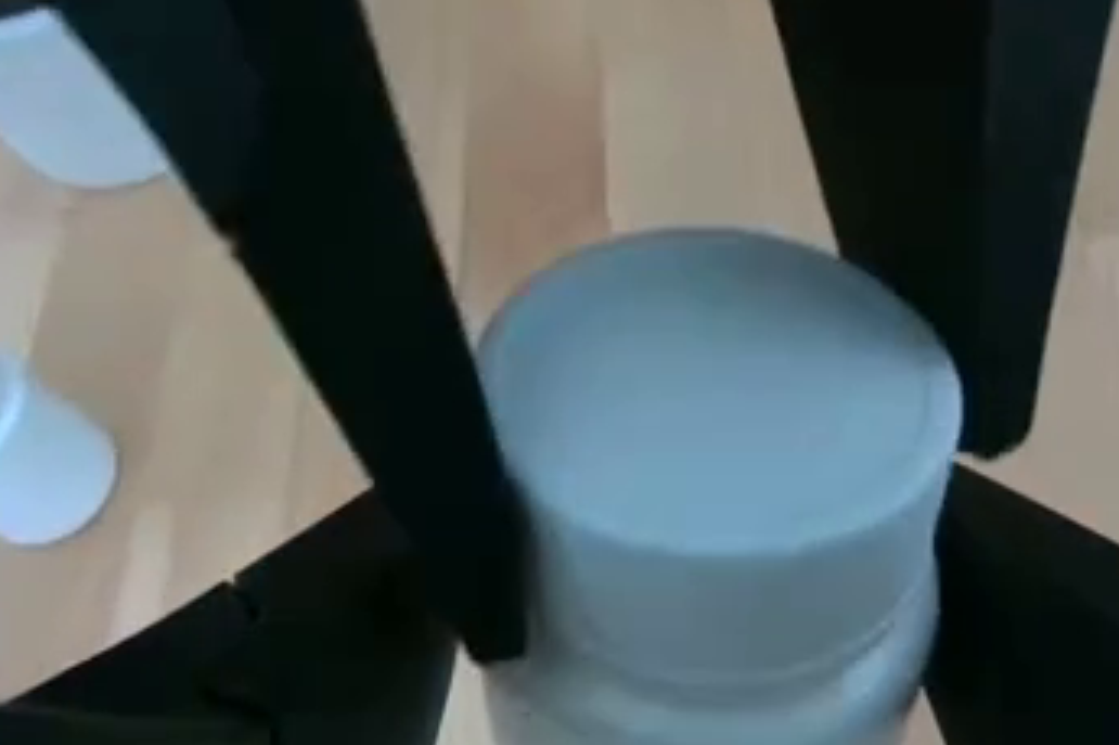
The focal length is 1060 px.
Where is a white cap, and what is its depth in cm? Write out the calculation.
Position in the image: (723, 388)
Opposite edges: (685, 231), (791, 674)
Size in pixels = √((791 - 685)² + (674 - 231)²) = 456 px
Actual size ≈ 3.3 cm
Distance = focal length · actual size / size in pixels = 1060 · 3.3 / 456 = 7.7 cm
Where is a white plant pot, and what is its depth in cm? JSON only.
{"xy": [30, 79], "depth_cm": 31.4}
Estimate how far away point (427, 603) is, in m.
0.073
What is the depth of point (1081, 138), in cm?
7.0
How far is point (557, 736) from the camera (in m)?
0.081
